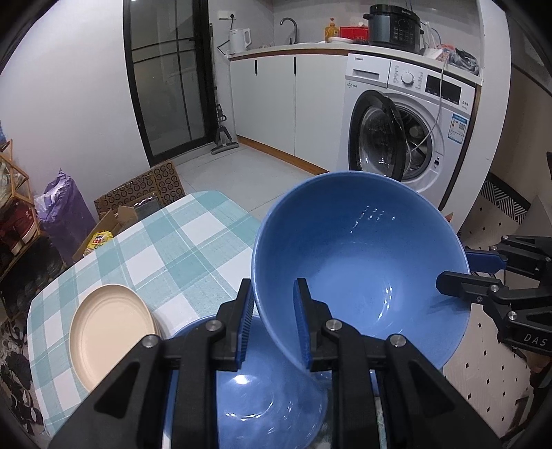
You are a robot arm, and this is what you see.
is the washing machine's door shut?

no, it's open

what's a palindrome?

it's a word or phrase that reads the same forwards and backwards, like 'level'.

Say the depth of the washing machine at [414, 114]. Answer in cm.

Roughly 64.6 cm.

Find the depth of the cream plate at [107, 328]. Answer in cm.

Roughly 23.8 cm.

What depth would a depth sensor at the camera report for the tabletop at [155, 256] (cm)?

Roughly 38.0 cm.

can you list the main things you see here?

two blue bowls, a cream plate, a checked tablecloth, a washing machine, a kettle, white cabinets, a purple bag and black robot grippers

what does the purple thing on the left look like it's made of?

thin plastic, like a bag

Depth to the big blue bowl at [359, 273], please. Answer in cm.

Roughly 19.4 cm.

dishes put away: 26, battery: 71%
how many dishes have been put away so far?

26 dishes

